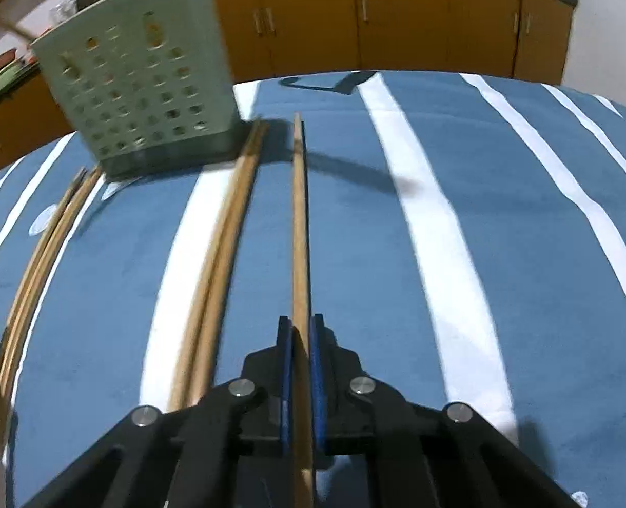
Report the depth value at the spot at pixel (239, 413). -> ~67 mm
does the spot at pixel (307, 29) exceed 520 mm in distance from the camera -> Yes
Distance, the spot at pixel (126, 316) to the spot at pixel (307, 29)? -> ~1317 mm
